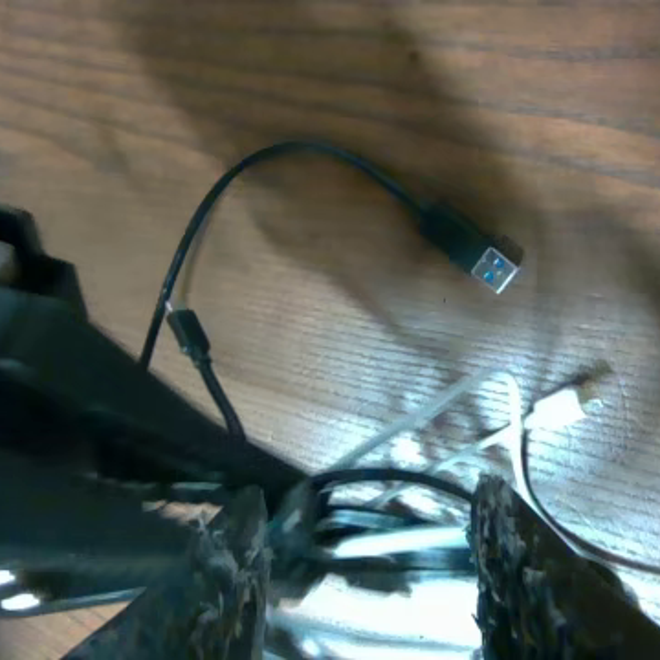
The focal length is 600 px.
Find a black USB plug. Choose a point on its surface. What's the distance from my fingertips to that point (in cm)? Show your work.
Where the fingertips would meet: at (354, 546), depth ≈ 9.5 cm
Black USB plug: at (484, 253), depth ≈ 21.4 cm
Forward = object depth - fingertip depth = 21.4 - 9.5 = 11.9 cm
Right of the fingertips ≈ 4.7 cm
Down from the fingertips ≈ -6.1 cm
Total distance = √(forward² + right² + down²) = √(11.9² + 4.7² + (-6.1)²) = 14.2 cm
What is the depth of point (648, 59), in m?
0.18
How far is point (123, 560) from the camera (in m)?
0.11
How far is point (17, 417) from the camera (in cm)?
12.0
